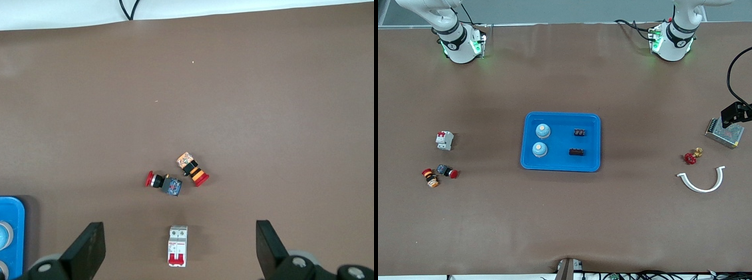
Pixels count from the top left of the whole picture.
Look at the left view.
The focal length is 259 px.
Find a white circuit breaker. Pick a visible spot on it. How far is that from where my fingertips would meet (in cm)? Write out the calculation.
Where the fingertips would meet: pixel (180, 225), depth ≈ 16.4 cm
White circuit breaker: pixel (177, 245), depth ≈ 52.4 cm
Ahead = object depth - fingertip depth = 52.4 - 16.4 = 36.0 cm
Right of the fingertips ≈ -2.8 cm
Down from the fingertips ≈ 17.3 cm
Total distance = √(ahead² + right² + down²) = √(36.0² + (-2.8)² + 17.3²) = 40.0 cm
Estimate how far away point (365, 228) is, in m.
0.579
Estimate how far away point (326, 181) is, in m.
0.589
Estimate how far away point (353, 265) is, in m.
0.100
